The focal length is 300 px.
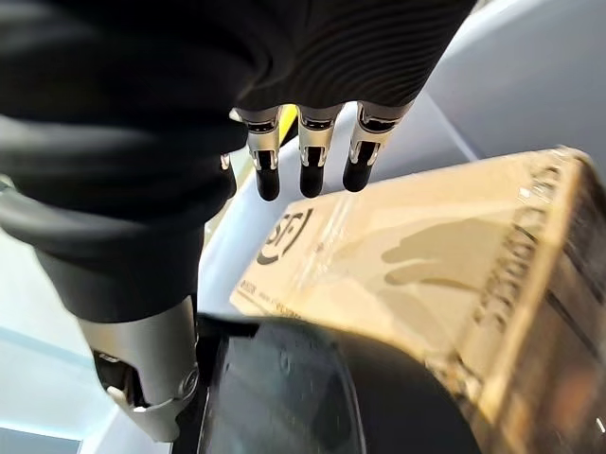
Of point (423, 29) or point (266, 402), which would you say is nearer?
point (423, 29)

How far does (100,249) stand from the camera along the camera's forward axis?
51 millimetres

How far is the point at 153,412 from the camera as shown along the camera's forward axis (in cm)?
8.0

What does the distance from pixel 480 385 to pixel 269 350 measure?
68 mm

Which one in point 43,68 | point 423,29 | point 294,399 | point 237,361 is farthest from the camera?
point 237,361

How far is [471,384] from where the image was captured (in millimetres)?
94

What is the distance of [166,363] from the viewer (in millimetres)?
72

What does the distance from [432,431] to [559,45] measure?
19.9 centimetres

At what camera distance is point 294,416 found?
0.286 feet

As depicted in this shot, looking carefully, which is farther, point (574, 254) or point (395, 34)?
point (574, 254)

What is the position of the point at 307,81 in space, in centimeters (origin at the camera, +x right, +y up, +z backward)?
(0.5, 4.0, -7.6)

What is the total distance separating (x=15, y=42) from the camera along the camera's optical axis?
37mm

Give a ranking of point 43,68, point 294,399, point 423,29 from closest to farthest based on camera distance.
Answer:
point 43,68 < point 423,29 < point 294,399

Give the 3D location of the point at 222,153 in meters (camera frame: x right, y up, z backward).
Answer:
(-0.013, 0.018, -0.060)

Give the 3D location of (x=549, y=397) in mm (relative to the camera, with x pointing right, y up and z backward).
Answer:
(81, -49, -92)

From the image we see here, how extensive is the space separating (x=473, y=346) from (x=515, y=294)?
22mm

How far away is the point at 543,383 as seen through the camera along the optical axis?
3.56 inches

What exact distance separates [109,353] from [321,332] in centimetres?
5.3

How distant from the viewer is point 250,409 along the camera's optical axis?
106 mm

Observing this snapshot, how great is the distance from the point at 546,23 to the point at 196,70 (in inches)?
7.62

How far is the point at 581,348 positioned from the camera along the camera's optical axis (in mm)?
101

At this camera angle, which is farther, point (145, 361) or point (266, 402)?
point (266, 402)

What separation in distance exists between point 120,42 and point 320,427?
0.287 feet
